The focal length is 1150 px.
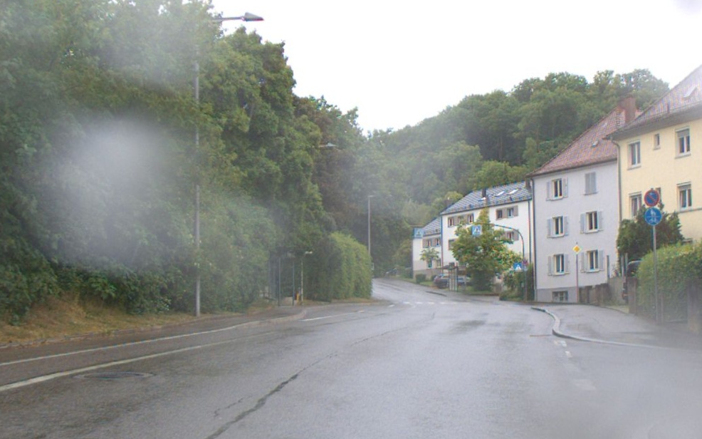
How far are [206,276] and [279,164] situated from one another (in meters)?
11.2

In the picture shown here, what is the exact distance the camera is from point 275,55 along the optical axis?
44.0 meters

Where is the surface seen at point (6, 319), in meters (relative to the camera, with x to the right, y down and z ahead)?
(-6.67, 1.85, 22.45)

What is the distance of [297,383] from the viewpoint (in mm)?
14770

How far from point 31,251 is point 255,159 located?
19.2 metres

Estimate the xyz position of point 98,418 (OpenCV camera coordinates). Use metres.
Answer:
(-2.44, 1.84, 11.17)

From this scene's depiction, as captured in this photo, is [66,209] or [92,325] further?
[92,325]

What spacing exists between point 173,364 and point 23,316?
268 inches

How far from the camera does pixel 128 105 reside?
26642 mm

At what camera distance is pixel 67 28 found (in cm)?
2106

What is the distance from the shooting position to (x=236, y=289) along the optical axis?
3607 centimetres

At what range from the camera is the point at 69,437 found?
397 inches

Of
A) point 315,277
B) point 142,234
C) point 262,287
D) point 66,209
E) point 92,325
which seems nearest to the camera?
point 66,209

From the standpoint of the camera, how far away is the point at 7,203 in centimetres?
2158

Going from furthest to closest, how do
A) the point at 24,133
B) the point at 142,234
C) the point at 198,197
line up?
the point at 198,197
the point at 142,234
the point at 24,133

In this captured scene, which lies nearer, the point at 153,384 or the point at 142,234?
the point at 153,384

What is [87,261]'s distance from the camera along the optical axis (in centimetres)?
2726

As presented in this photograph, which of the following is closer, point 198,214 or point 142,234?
point 142,234

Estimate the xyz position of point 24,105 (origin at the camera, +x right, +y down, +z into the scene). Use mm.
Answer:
(-6136, -2038, 21885)

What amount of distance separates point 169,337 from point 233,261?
8.64m

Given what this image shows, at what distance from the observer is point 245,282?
36.4m

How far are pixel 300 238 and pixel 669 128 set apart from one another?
25.5m

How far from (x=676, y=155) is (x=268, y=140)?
86.6 feet
